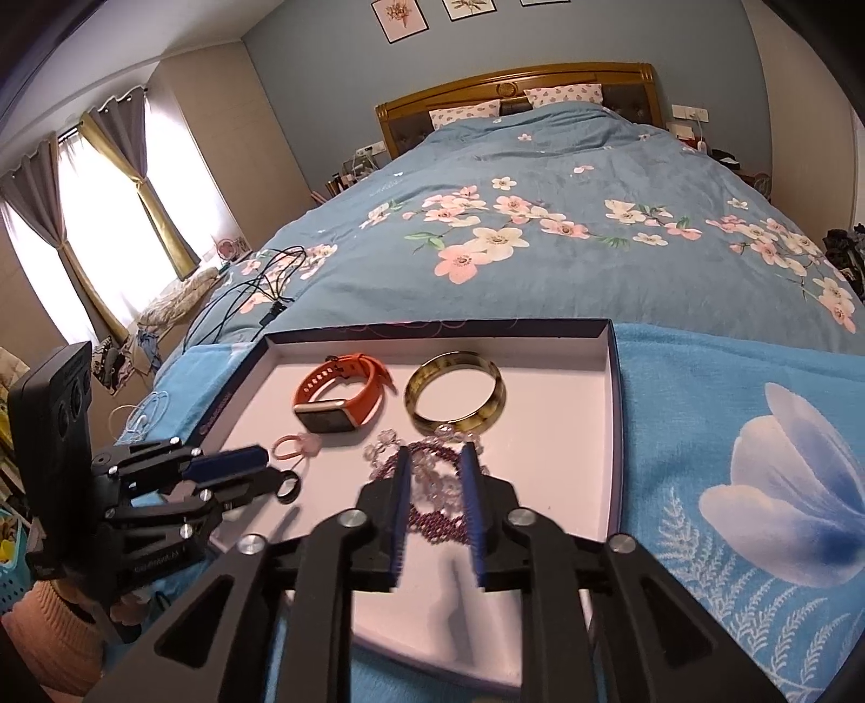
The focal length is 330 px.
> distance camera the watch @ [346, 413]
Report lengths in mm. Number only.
200
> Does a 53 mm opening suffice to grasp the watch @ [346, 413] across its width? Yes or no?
no
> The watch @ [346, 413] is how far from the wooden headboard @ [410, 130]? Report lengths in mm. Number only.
2244
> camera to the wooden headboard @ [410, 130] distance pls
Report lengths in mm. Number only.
1746
